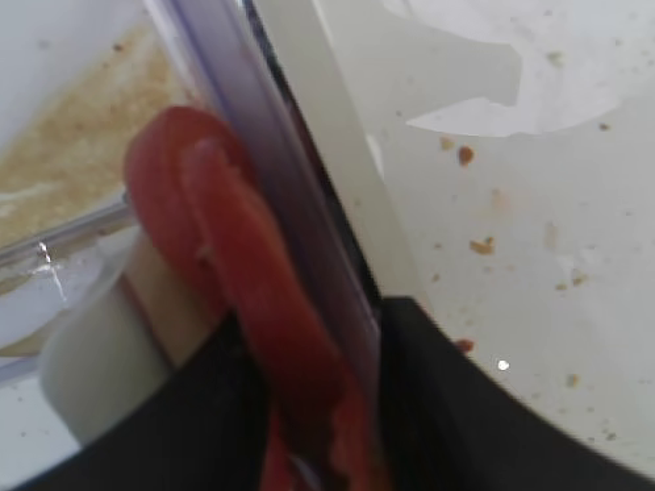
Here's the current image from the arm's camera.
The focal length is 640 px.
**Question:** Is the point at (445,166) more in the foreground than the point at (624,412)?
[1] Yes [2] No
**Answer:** [1]

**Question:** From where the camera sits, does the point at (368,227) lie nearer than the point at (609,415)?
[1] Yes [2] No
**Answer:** [1]

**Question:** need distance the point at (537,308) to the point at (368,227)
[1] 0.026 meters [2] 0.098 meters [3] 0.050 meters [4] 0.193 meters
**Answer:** [3]

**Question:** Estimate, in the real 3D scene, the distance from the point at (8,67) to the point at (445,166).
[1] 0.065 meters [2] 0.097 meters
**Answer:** [2]

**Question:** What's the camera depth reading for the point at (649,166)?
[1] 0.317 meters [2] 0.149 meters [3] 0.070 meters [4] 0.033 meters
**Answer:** [2]

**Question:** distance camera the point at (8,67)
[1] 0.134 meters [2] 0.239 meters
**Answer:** [1]

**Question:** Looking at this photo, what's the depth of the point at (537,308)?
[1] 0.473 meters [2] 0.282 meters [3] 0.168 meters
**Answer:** [3]

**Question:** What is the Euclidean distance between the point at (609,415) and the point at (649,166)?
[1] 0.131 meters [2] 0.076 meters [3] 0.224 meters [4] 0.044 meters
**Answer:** [2]

